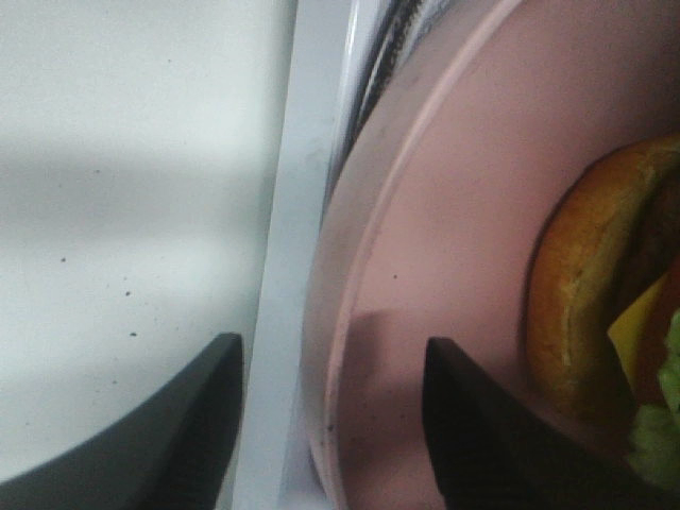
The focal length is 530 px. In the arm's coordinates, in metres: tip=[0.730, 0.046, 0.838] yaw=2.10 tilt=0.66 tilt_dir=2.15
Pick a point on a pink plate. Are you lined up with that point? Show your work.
Pink plate: pixel (447, 211)
Where the gripper would land, going straight down: (204, 276)
Offset right in the picture ~ 0.049 m
Offset up in the picture ~ 0.027 m
Picture right, in the arm's axes = (cos(yaw), sin(yaw)) = (cos(2.10), sin(2.10)) = (-0.505, 0.863)
Picture up, in the arm's axes = (-sin(yaw), cos(yaw)) = (-0.863, -0.505)
Move = offset right * picture right + offset up * picture up = 0.049 * (-0.505, 0.863) + 0.027 * (-0.863, -0.505) = (-0.048, 0.029) m
New position = tip + move = (0.730, 0.046) + (-0.048, 0.029) = (0.682, 0.075) m
Distance to move = sqrt((-0.048)**2 + 0.029**2) = 0.056 m
Lined up (within 0.02 m)? 0.056 >= 0.02, so no
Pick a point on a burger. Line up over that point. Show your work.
Burger: pixel (585, 286)
Where the gripper would land, going straight down: (204, 276)
Offset right in the picture ~ 0.082 m
Offset up in the picture ~ 0.004 m
Picture right, in the arm's axes = (cos(yaw), sin(yaw)) = (cos(2.10), sin(2.10)) = (-0.505, 0.863)
Picture up, in the arm's axes = (-sin(yaw), cos(yaw)) = (-0.863, -0.505)
Move = offset right * picture right + offset up * picture up = 0.082 * (-0.505, 0.863) + 0.004 * (-0.863, -0.505) = (-0.045, 0.069) m
New position = tip + move = (0.730, 0.046) + (-0.045, 0.069) = (0.685, 0.115) m
Distance to move = sqrt((-0.045)**2 + 0.069**2) = 0.082 m
Lined up to begin with (within 0.02 m)? 0.082 >= 0.02, so no
